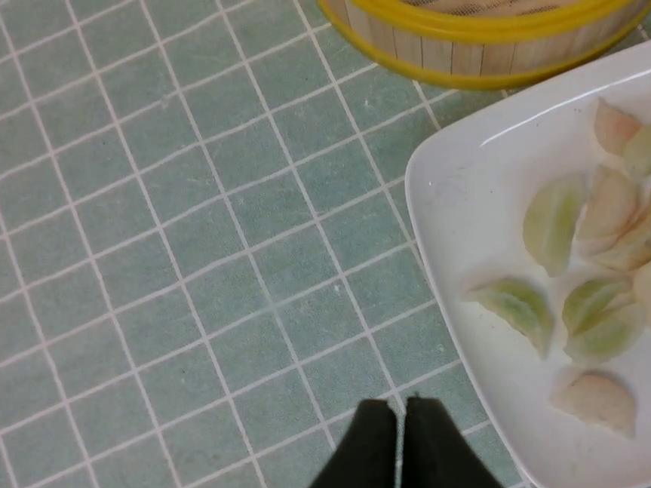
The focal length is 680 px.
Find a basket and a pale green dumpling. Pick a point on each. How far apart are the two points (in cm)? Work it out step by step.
Basket: at (462, 51), depth ≈ 38.7 cm
Pale green dumpling: at (509, 296), depth ≈ 38.1 cm
Difference in the image plane ≈ 14.2 cm
Depth difference = 38.7 − 38.1 = 0.6 cm
Distance = √(difference in the image plane² + depth difference²) = √(14.2² + 0.6²) = 14.2 cm
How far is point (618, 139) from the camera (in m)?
0.40
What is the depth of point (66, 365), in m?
0.42
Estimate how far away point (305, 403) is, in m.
0.41
